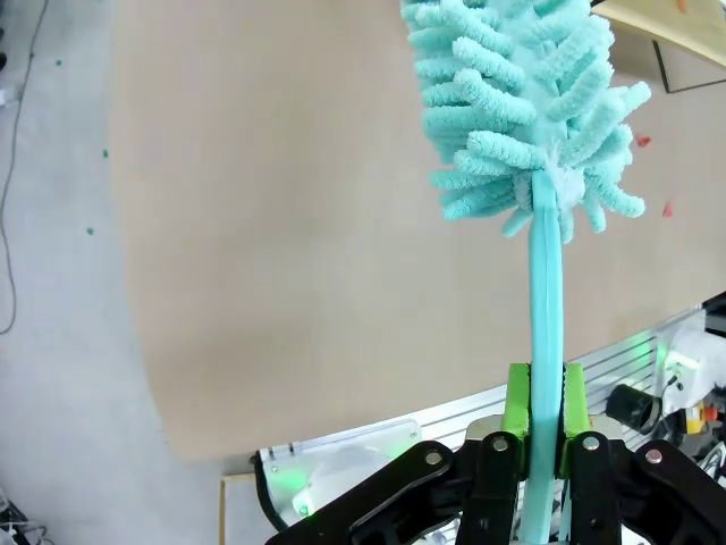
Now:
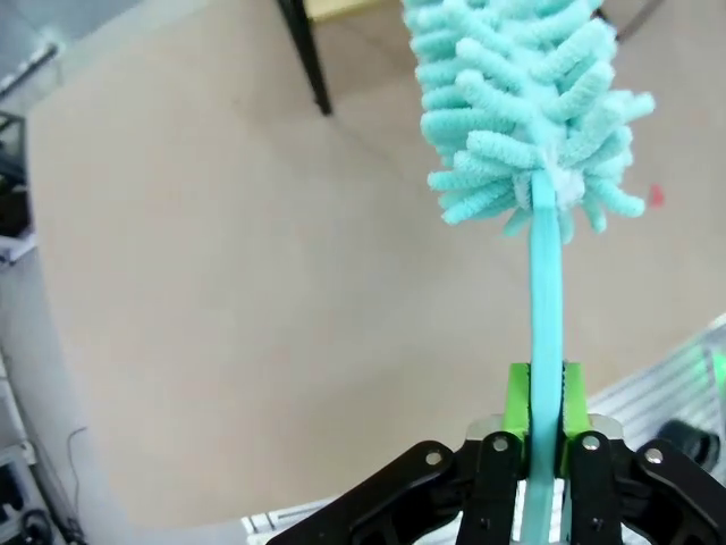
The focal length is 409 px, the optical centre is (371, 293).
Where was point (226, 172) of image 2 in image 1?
[398, 95]
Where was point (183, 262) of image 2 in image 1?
[348, 162]
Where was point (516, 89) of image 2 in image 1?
moved
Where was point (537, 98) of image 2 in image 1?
moved
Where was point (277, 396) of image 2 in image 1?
[405, 306]
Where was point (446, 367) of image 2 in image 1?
[517, 307]
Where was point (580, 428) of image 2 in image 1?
on the gripper
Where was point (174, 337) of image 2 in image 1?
[326, 232]
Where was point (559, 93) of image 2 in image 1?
moved
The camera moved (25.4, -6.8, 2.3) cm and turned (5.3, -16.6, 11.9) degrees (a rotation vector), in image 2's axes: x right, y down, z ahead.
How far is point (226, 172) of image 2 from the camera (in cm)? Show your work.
Same point in image 1: (398, 95)
Lens distortion: too large to triangulate
Depth by eye ≈ 38.7 cm
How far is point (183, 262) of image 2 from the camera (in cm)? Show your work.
Same point in image 1: (348, 162)
Lens distortion: too large to triangulate
Depth by eye ≈ 37.4 cm
